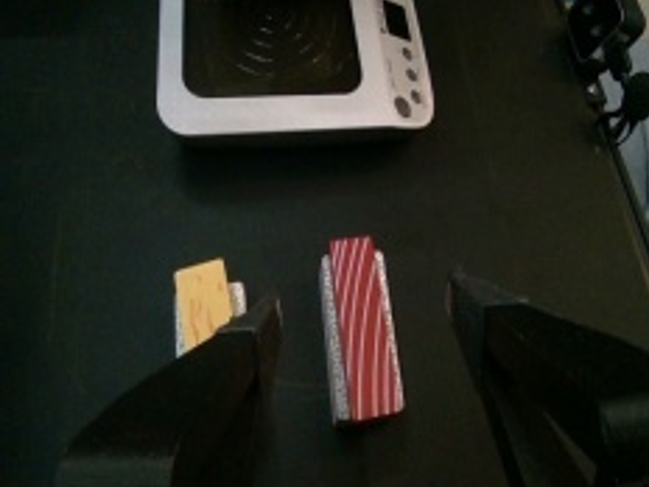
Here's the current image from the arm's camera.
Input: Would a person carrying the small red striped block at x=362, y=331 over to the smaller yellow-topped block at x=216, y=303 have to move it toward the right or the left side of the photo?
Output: left
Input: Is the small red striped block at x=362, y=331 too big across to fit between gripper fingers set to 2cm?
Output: yes
